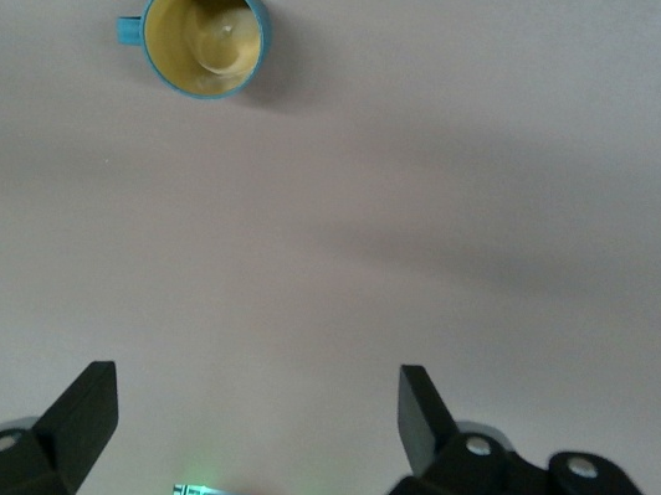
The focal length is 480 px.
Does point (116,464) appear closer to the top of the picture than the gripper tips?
No

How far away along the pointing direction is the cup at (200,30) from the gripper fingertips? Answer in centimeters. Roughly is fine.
27 centimeters

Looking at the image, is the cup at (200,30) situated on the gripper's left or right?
Left

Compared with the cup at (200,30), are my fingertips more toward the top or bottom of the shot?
Bottom

